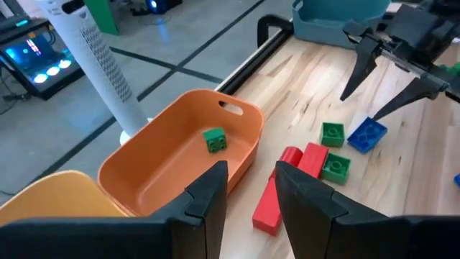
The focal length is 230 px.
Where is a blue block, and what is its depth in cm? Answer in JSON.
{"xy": [363, 139], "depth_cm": 35.3}
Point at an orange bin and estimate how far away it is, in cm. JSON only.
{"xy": [147, 172], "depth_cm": 35.0}
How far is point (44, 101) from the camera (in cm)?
216.7
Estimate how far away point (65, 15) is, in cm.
96.8
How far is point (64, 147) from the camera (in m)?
1.714
